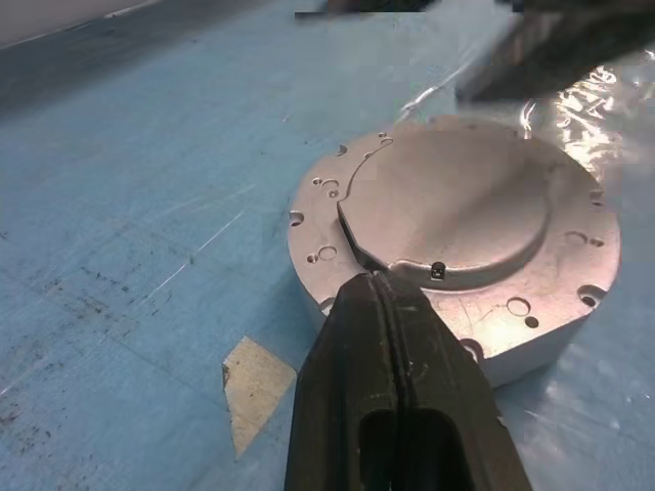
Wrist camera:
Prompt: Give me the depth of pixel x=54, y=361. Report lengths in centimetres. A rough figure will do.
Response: 14 centimetres.

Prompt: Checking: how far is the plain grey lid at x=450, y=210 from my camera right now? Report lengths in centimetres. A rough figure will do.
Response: It's about 12 centimetres away.

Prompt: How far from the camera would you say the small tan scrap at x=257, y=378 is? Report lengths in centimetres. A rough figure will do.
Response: It's about 13 centimetres away.

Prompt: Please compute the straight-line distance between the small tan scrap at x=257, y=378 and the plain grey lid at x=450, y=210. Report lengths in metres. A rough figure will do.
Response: Best guess: 0.08 metres.

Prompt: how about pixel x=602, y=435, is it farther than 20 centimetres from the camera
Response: No

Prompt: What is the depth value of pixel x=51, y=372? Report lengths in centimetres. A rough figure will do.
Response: Pixel x=51, y=372 sits about 14 centimetres away.

